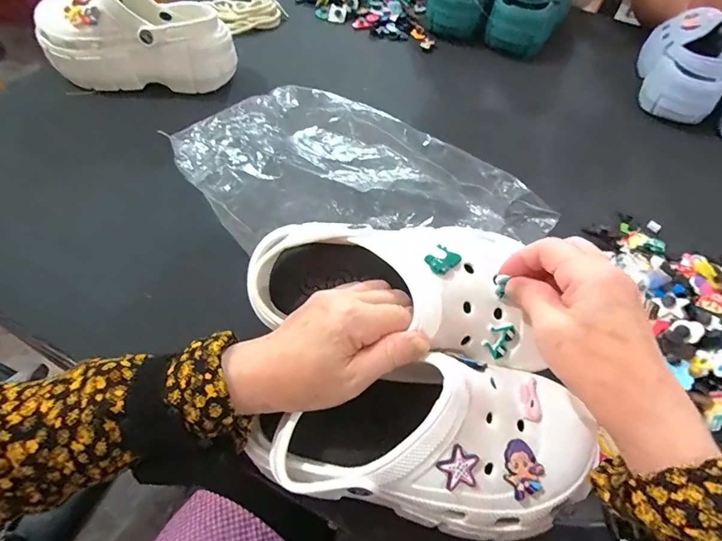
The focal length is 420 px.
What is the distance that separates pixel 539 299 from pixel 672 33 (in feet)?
2.238

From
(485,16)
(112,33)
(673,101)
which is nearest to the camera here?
(112,33)

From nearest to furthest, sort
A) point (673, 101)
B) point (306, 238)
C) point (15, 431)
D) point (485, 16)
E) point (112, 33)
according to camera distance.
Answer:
point (15, 431), point (306, 238), point (112, 33), point (673, 101), point (485, 16)

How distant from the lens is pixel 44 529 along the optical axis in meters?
0.593

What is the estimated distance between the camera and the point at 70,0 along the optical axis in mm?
533

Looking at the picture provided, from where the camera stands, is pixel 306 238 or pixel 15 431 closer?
pixel 15 431

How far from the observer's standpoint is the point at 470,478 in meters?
0.260

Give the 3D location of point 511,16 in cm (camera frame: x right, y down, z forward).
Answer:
(24.0, -40.5, 66.6)

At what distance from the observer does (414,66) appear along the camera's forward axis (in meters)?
0.673

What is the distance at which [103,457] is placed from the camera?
0.250 metres

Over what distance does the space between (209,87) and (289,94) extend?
0.677 feet

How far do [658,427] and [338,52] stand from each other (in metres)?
0.649

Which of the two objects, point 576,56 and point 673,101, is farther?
point 576,56

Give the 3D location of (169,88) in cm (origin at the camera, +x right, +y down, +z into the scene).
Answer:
(-25.9, -24.5, 56.8)

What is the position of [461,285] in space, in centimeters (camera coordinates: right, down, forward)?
(7.1, 1.1, 30.1)

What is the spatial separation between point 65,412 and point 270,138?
0.292m

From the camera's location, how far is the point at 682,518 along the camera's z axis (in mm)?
191

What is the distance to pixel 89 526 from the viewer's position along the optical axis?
3.056 feet

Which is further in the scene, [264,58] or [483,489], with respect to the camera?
[264,58]

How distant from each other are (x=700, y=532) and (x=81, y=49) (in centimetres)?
72.8

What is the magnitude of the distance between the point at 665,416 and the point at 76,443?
312 mm

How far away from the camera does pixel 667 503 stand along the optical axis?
194mm

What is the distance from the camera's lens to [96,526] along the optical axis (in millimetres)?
938
